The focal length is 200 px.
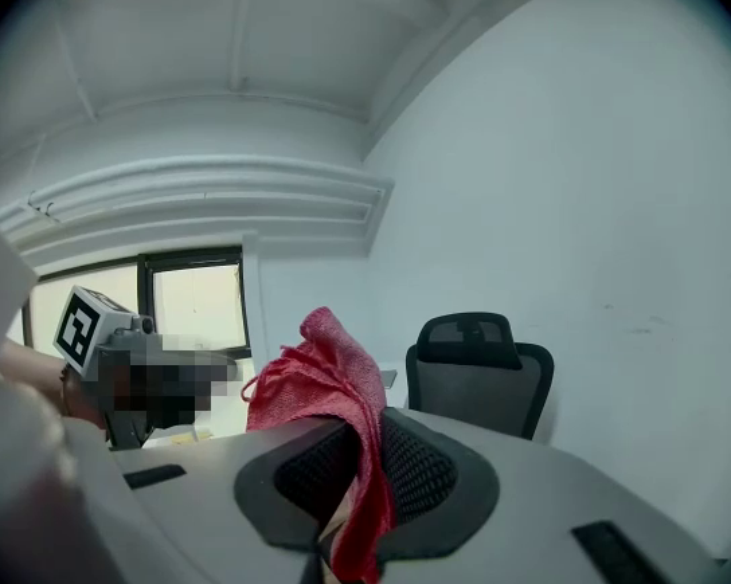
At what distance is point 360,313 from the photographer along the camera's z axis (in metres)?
1.73

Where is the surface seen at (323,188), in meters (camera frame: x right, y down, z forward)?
(-0.314, -0.763, 1.414)

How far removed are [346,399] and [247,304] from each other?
1.49 m

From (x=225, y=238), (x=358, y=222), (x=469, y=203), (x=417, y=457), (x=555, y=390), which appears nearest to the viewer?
(x=417, y=457)

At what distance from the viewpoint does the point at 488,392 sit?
54.3cm

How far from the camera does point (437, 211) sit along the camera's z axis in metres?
1.09

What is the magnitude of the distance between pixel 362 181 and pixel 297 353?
149.0 cm

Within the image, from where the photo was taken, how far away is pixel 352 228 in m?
1.83

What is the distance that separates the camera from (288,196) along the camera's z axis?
1.42 meters

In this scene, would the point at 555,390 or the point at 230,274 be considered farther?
the point at 230,274

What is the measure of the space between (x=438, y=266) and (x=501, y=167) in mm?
595

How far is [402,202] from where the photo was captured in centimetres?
135.7

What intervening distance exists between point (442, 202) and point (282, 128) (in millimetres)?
1592

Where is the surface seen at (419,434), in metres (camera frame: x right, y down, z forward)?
(0.022, 0.057, 0.069)

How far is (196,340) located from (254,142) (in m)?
1.69

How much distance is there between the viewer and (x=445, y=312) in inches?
42.04

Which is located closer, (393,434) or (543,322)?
(393,434)

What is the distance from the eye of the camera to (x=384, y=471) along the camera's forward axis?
84 mm

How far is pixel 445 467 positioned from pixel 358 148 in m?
2.32

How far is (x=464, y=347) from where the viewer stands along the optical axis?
61.2 cm

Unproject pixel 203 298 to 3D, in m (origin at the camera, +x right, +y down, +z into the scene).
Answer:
(-1.342, 0.034, 1.447)

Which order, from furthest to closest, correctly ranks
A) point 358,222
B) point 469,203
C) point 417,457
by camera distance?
point 358,222, point 469,203, point 417,457

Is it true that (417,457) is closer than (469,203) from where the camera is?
Yes
